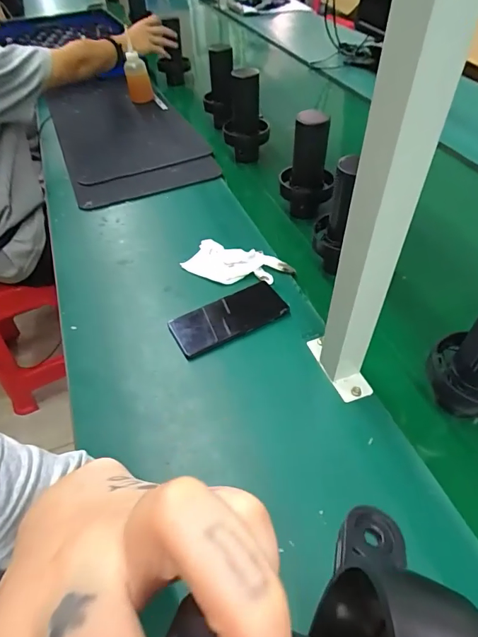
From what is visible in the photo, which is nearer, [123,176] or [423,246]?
[423,246]

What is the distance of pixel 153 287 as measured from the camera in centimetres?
61.6

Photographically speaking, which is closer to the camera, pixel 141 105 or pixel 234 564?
pixel 234 564

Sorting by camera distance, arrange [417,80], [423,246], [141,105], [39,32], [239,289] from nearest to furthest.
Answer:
[417,80] → [239,289] → [423,246] → [141,105] → [39,32]

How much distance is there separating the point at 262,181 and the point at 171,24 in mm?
509

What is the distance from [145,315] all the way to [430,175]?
613 mm

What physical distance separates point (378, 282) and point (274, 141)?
59.1 cm

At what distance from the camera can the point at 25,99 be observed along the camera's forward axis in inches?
29.60

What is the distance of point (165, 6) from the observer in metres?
2.19

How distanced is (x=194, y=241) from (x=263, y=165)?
322mm

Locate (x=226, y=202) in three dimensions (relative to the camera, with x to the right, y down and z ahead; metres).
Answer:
(-0.023, -0.217, 0.752)

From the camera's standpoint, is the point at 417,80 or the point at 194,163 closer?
the point at 417,80

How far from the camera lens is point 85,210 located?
0.75 meters

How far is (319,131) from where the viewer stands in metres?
0.62

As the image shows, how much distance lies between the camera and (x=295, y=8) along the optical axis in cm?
166.2

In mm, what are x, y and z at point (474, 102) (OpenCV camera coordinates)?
(660, -606, 1131)

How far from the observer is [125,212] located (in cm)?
74.4

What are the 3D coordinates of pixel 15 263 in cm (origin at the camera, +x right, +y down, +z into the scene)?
(-51.6, -12.6, 92.9)

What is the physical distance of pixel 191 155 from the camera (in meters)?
0.86

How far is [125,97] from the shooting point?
3.374 ft

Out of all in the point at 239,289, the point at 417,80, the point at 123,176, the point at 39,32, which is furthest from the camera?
the point at 39,32

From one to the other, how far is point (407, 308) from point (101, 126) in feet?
2.63

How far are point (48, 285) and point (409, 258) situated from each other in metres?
0.85
